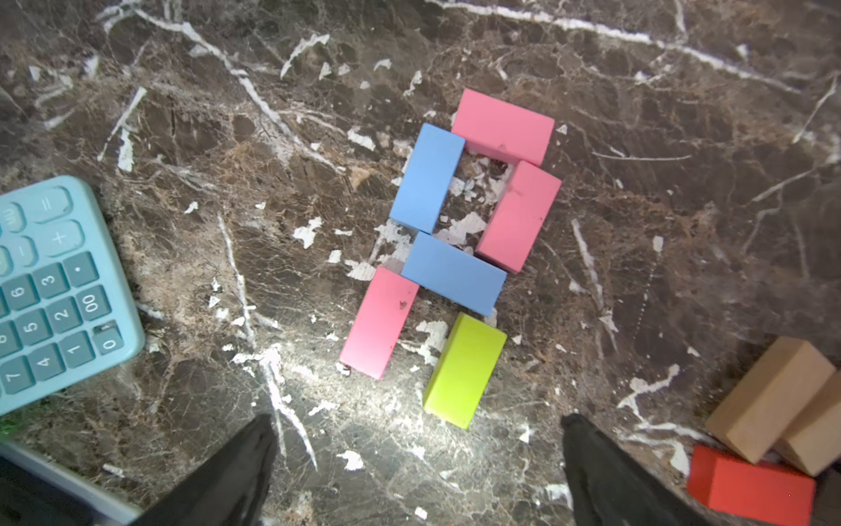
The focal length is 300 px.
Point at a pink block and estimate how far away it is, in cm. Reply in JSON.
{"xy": [390, 296], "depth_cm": 18.3}
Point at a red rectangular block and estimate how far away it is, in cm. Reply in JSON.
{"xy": [506, 132], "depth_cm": 18.5}
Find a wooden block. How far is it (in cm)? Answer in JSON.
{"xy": [471, 351], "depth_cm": 18.1}
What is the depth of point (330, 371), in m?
0.197
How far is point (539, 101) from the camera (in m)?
0.201
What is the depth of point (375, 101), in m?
0.202
